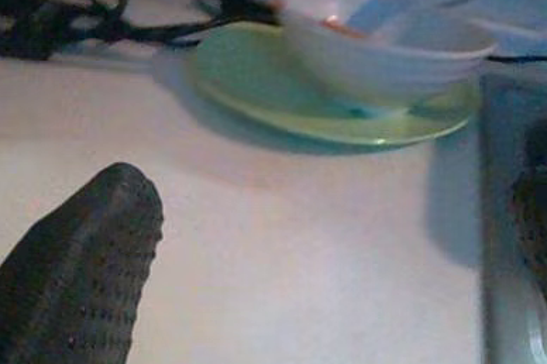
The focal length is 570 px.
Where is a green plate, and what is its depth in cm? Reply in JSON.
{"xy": [226, 65], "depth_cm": 43.8}
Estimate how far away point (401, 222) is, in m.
0.307
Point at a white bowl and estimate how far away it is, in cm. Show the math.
Location: (379, 88)
Edge pixels: (284, 30), (468, 78)
Apparent size = sqrt((468 - 284)^2 + (78 - 30)^2) = 190 px
Physical size: about 12.6 cm
Distance = focal length * physical size / apparent size = 570 * 12.6 / 190 = 37.8 cm
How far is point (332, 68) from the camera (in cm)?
37.3
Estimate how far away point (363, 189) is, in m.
0.330
